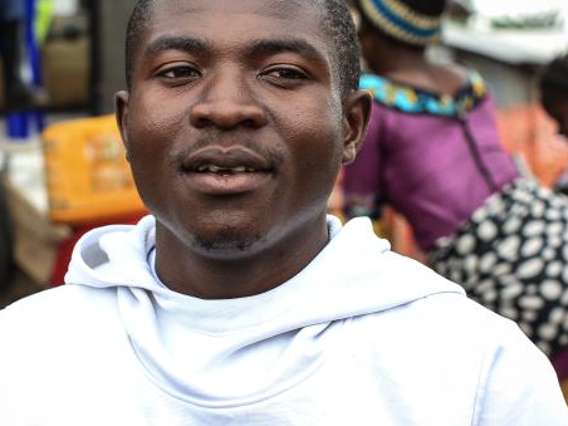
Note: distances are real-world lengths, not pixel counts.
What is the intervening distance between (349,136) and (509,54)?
898 inches

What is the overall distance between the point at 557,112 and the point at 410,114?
4.70 ft

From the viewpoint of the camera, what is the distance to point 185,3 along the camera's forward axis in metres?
1.35

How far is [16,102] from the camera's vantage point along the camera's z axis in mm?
5784

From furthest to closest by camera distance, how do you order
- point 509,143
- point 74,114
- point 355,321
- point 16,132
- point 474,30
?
point 474,30 → point 509,143 → point 74,114 → point 16,132 → point 355,321

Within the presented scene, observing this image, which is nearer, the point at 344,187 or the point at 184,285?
the point at 184,285

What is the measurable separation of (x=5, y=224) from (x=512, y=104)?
65.9ft

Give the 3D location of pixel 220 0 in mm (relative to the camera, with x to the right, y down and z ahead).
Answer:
(-74, -248, 1330)

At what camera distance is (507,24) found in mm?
66241

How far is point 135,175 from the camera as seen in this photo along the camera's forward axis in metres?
1.37

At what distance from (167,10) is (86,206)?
251cm

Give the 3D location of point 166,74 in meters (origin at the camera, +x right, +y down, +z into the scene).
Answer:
(-0.14, -0.16, 1.33)

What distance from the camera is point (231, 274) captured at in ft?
4.44

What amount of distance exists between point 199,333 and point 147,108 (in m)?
0.27

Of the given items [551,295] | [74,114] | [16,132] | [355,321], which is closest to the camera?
[355,321]

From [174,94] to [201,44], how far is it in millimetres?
66

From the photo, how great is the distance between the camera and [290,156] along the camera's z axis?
4.23 feet

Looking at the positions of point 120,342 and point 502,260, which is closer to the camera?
point 120,342

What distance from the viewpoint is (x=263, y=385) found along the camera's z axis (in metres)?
1.23

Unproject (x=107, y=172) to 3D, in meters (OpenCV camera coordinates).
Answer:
(-0.60, -0.14, 3.83)

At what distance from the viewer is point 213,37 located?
131 cm

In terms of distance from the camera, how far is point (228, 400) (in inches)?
48.3

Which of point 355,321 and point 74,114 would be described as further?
point 74,114
